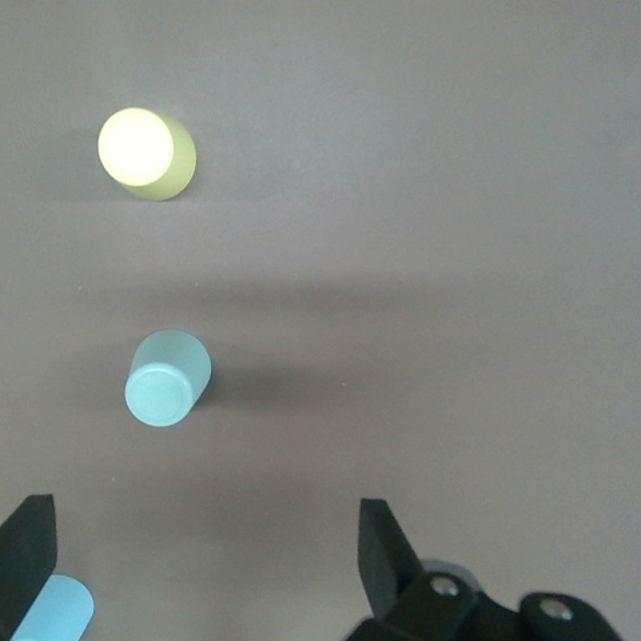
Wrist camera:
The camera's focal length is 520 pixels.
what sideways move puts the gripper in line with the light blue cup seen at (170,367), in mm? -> 49 to the left
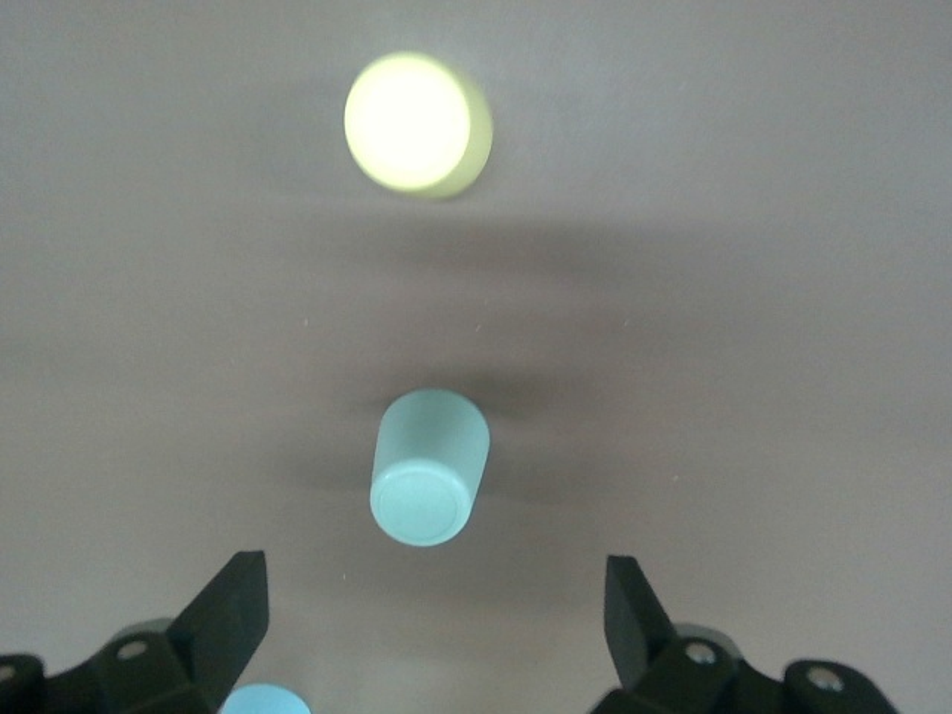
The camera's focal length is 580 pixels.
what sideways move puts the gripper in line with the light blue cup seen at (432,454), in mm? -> 14 to the left
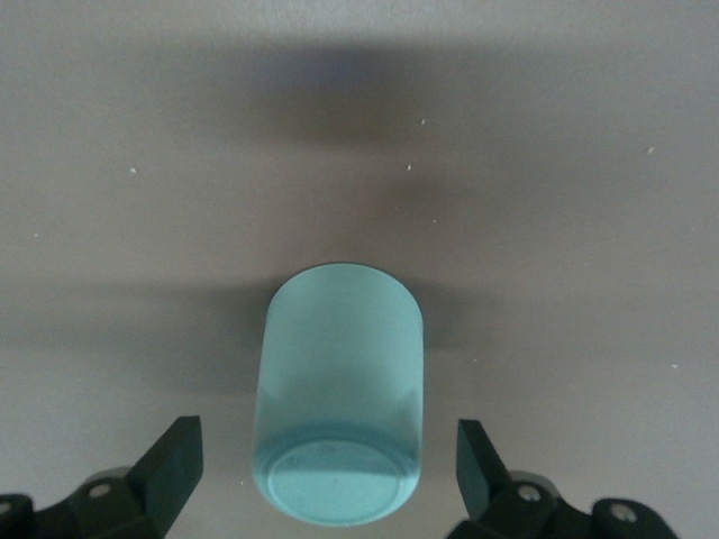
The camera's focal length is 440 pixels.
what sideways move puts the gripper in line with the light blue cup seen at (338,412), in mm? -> 3 to the right
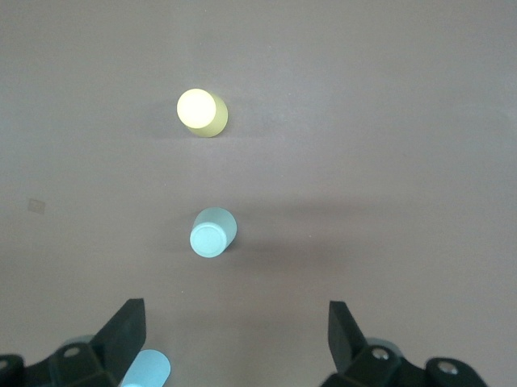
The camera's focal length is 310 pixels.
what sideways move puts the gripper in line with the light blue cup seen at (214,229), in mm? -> 56 to the left
